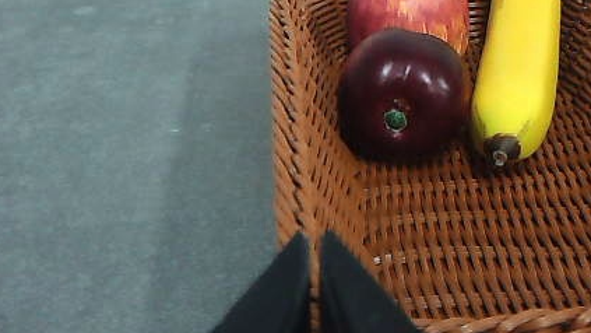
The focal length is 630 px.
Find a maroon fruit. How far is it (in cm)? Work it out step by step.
Position in the image: (405, 87)
Edge pixels: (338, 95), (470, 95)
Size in pixels = 470 - 338 = 132 px
True size ~ 6.2 cm
Distance from the camera = focal length * true size / size in pixels = 630 * 6.2 / 132 = 29.6 cm
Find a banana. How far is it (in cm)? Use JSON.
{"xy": [514, 98], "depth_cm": 29.2}
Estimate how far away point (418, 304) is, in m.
0.247
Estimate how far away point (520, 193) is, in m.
0.296
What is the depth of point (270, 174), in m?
0.328
